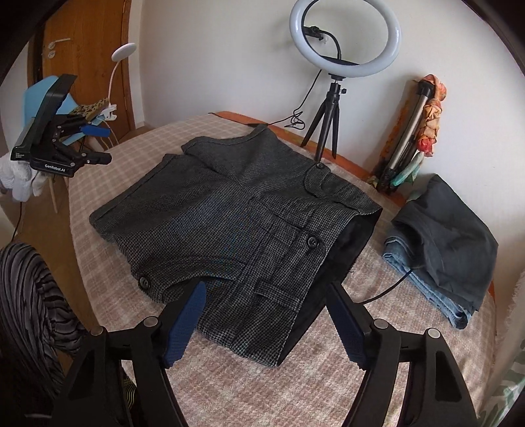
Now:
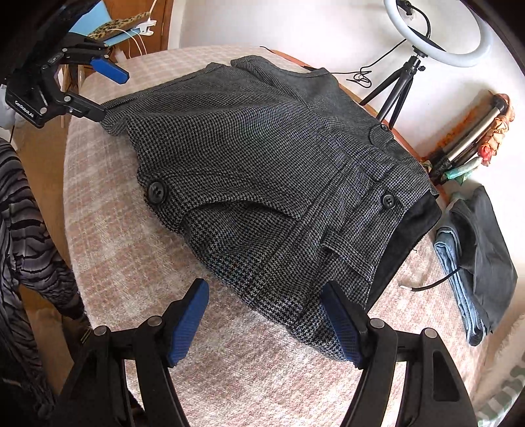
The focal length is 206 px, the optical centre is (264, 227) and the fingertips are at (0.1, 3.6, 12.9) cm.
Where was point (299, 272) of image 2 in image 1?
[236, 314]
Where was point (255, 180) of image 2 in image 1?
[203, 260]
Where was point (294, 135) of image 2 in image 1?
[228, 214]
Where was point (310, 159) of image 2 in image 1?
[243, 230]
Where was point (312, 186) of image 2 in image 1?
[245, 251]
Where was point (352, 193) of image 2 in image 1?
[279, 246]
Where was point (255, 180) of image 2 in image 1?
[204, 260]
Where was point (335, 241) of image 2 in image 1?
[263, 288]
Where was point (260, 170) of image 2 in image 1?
[207, 251]
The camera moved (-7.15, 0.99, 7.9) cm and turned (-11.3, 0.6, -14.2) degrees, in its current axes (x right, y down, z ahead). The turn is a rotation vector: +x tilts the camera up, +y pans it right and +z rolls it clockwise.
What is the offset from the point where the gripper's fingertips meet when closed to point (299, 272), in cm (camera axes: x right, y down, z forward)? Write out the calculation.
In image 1: (236, 314)
Lens distortion: too large to triangulate
Estimated depth ≈ 13.0 cm
Right of the camera = (x - centre x) × depth / focal length = (299 - 264) × 13.0 / 206 = 2.2 cm
Down from the camera = (y - centre y) × depth / focal length = (272 - 227) × 13.0 / 206 = 2.8 cm
Offset = (right, down, depth) - fingertips = (2.2, 2.8, 13.0) - (0.1, 3.6, 12.9) = (2.1, -0.8, 0.1) cm
Is that point where the fingertips would close? maybe
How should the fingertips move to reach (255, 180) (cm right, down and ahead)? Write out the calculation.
In image 1: (203, 260)
Lens distortion: too large to triangulate
Estimated depth ≈ 15.3 cm
Right of the camera = (x - centre x) × depth / focal length = (255 - 264) × 15.3 / 206 = -0.7 cm
Down from the camera = (y - centre y) × depth / focal length = (180 - 227) × 15.3 / 206 = -3.5 cm
Offset = (right, down, depth) - fingertips = (-0.7, -3.5, 15.3) - (0.1, 3.6, 12.9) = (-0.8, -7.1, 2.4) cm
Is that point where the fingertips would close? no
